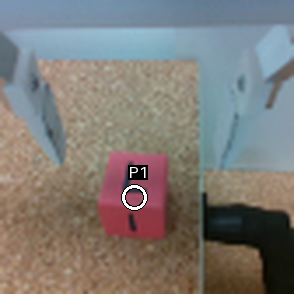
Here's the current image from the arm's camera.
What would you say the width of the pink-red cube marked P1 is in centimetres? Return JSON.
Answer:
{"value_cm": 3}
